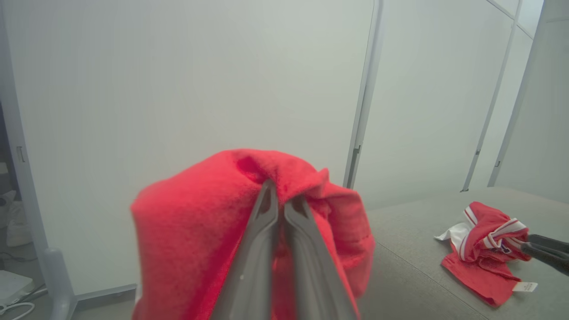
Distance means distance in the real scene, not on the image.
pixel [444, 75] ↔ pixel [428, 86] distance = 11.9cm
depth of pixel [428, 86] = 97.8cm
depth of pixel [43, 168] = 46.8cm
